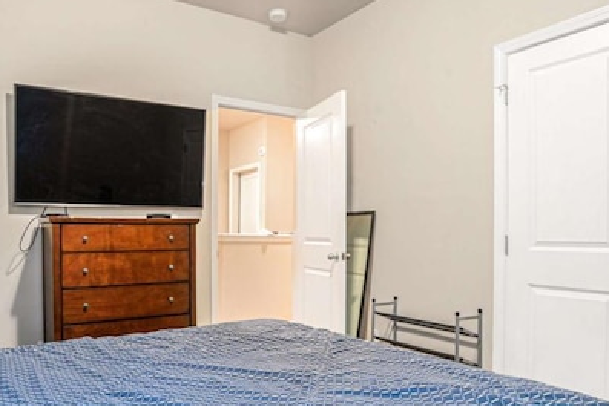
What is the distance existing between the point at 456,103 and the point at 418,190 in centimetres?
57

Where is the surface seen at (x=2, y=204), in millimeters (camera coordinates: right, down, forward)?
(-1789, 7, 2810)

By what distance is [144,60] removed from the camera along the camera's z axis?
3426 mm

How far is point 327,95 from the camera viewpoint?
415 centimetres

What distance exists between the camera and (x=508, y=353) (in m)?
2.75

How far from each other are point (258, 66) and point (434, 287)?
83.4 inches

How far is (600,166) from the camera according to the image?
247 cm

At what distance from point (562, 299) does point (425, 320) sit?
0.84 meters

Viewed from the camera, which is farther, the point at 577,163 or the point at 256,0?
the point at 256,0

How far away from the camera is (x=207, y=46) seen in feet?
12.2

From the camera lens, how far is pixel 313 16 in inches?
154

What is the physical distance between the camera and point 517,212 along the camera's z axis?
9.09 feet

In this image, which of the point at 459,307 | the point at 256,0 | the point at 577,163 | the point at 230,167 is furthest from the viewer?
the point at 230,167

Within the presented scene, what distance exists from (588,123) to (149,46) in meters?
2.66

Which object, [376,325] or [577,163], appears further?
[376,325]

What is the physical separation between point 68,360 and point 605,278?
229 cm

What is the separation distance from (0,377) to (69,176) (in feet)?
6.73

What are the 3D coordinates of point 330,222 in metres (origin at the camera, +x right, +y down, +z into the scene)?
(0.17, 0.15, 3.57)

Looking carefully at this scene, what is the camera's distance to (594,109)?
2.51m

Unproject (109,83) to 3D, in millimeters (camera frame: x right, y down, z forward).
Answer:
(-1294, -790, 3266)

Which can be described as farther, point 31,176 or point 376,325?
point 376,325

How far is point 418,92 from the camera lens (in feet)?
11.0

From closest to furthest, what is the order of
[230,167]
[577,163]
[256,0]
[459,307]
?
[577,163]
[459,307]
[256,0]
[230,167]
